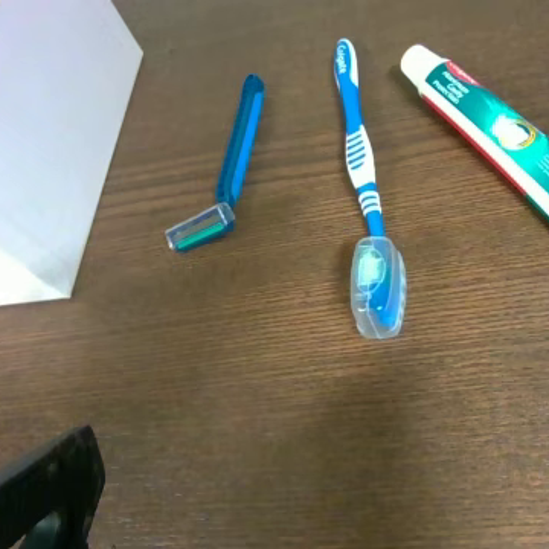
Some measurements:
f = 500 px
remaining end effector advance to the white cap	0.194 m.
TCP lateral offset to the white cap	Right: 0.039 m.
